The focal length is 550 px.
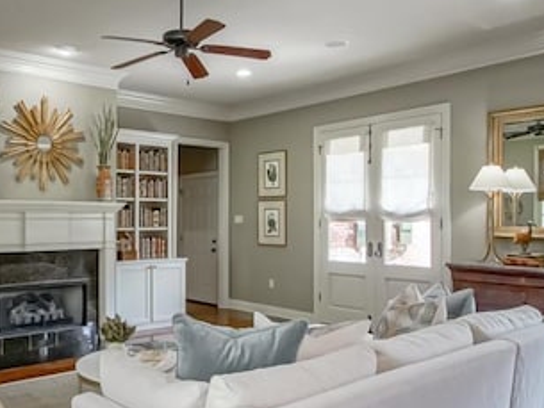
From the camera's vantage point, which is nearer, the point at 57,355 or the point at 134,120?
the point at 57,355

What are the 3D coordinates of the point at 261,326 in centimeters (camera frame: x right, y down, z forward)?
(-6, 50, 225)

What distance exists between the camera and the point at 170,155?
6493mm

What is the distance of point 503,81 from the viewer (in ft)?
17.5

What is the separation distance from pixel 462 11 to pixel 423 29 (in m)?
0.40

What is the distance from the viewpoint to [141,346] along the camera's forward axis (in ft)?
10.9

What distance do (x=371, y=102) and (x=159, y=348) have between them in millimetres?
3969

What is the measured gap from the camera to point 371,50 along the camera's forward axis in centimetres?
530

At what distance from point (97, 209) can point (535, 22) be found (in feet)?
13.2

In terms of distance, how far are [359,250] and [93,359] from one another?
3.88 metres

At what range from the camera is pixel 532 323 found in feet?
9.87

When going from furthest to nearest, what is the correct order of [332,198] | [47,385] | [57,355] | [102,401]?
[332,198], [57,355], [47,385], [102,401]

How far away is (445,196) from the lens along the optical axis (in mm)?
5685

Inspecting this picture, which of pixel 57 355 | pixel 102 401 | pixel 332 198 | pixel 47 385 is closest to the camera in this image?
pixel 102 401

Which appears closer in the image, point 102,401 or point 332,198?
point 102,401

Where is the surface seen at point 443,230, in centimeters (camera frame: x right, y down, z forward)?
(158, 26, 568)

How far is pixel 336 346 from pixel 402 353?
0.82 feet

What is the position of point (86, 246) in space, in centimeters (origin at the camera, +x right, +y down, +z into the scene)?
(-182, 42, 514)

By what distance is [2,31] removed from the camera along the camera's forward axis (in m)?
4.17

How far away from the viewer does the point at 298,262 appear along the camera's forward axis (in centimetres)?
690

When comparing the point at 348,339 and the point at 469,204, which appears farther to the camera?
the point at 469,204

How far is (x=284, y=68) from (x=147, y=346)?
3.42m

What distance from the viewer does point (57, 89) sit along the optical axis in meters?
5.12
